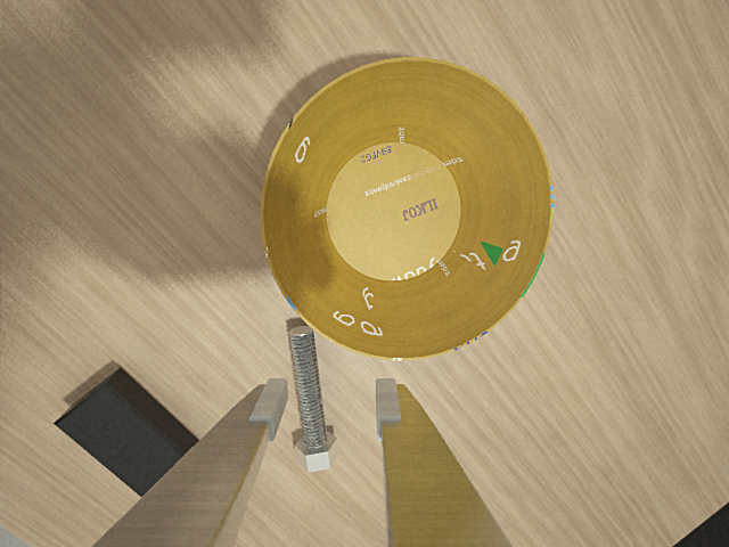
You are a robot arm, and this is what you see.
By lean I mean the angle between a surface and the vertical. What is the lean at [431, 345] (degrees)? 32
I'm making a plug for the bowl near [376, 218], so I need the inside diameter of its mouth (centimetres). 12
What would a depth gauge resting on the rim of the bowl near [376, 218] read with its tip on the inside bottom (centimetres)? 3
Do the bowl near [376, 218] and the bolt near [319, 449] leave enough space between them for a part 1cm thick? yes
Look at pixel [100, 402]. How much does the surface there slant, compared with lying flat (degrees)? 0
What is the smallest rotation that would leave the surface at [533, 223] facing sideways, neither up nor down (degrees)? 34
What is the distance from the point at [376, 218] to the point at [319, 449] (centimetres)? 12
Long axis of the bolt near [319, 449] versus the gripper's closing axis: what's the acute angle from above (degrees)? 85
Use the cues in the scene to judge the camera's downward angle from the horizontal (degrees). 75
